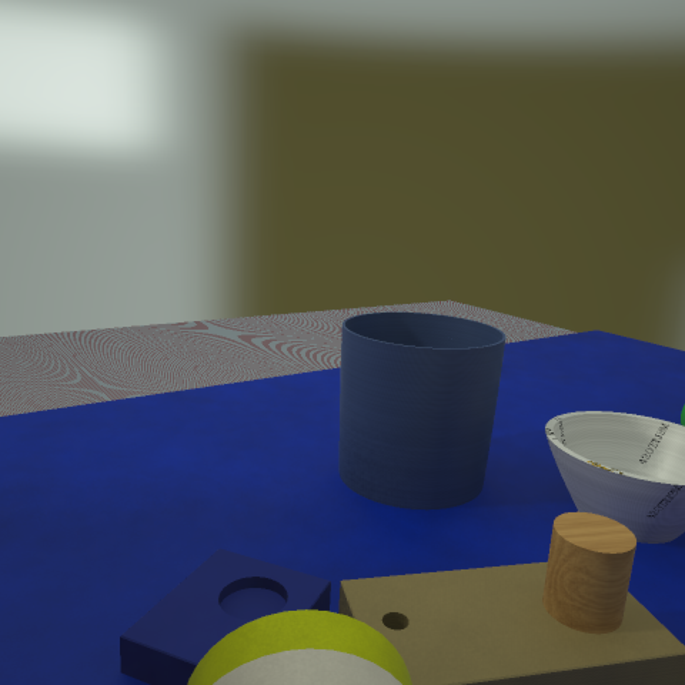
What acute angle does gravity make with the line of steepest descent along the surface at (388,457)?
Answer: around 2 degrees
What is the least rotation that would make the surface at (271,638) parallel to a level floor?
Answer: around 14 degrees
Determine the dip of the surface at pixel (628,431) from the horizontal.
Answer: around 65 degrees
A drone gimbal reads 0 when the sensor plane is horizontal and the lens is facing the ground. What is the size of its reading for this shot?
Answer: around 76 degrees
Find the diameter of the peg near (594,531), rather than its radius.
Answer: around 2.8cm
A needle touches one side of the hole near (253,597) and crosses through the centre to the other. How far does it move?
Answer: around 2.7cm
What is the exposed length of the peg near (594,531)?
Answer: around 3.1cm
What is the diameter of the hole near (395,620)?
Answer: around 0.9cm
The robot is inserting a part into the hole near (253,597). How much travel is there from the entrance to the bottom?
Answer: around 0.5cm
